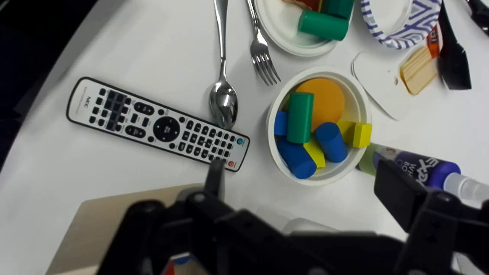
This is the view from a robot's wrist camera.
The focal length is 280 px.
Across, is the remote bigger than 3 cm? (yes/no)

Yes.

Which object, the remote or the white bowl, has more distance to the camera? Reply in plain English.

Of the pair the remote and the white bowl, the one farther out is the white bowl.

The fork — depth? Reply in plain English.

The fork sits 36.7 cm from the camera.

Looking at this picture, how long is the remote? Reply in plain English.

From one end to the other, the remote is roughly 20.6 cm.

